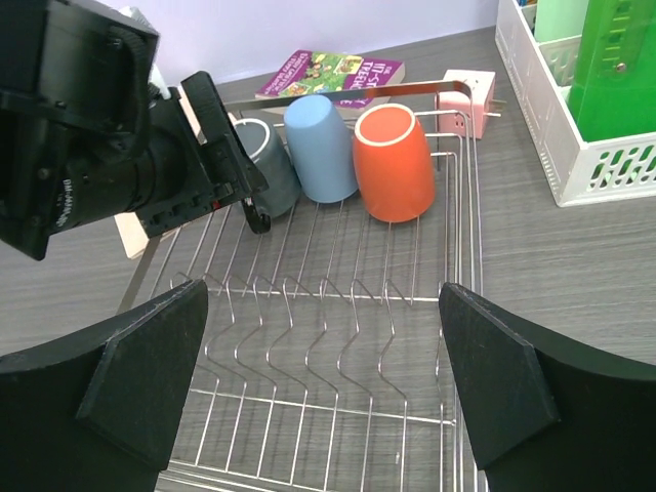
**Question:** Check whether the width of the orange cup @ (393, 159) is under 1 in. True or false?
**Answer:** False

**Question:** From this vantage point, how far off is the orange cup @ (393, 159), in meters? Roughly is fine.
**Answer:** 0.37

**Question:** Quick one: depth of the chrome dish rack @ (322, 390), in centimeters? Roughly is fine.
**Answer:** 39

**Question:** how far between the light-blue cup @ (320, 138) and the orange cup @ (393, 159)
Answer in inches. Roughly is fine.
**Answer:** 3

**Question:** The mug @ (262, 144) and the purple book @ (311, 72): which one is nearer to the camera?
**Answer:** mug

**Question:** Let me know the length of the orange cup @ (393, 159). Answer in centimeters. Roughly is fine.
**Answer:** 12

